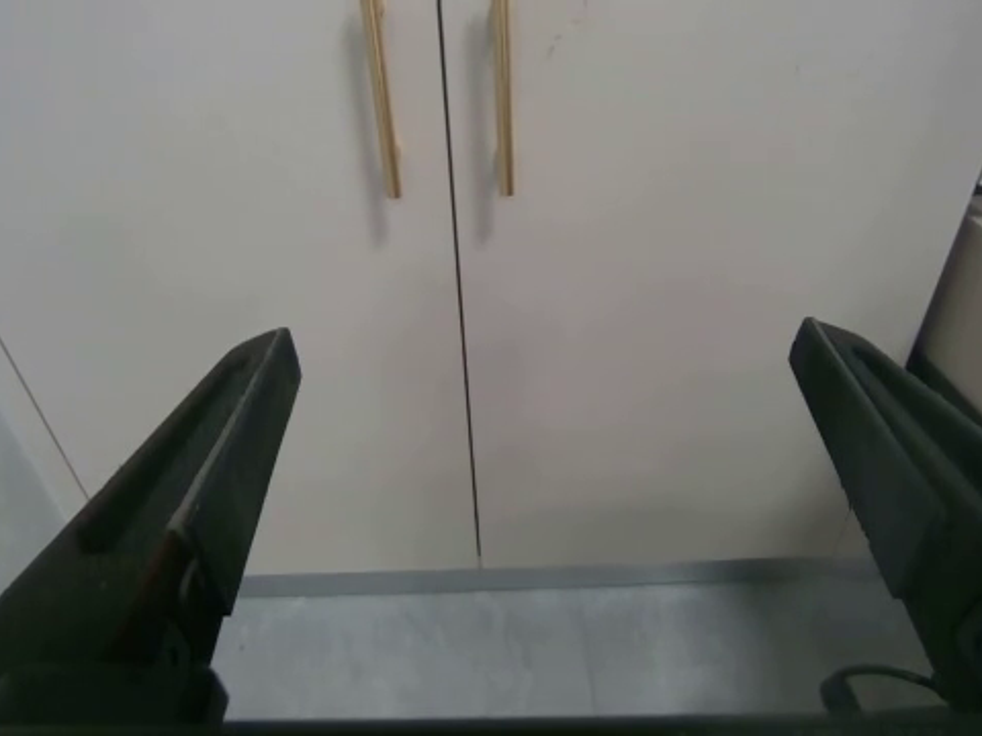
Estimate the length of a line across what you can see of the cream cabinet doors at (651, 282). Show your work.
True span ≈ 41.1 cm
Edges: (463, 282), (933, 282)
Span in pixels = 933 - 463 = 470 px
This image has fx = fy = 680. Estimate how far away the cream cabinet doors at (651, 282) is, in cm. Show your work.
Depth = focal length · true span / span in pixels = 680 · 41.1 / 470 = 59.5 cm
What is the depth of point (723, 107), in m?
0.488
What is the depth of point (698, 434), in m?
0.689
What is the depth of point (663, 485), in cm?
73.6
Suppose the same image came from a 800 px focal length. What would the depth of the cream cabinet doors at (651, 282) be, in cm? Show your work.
Depth = focal length · true span / span in pixels = 800 · 41.1 / 470 = 70.0 cm
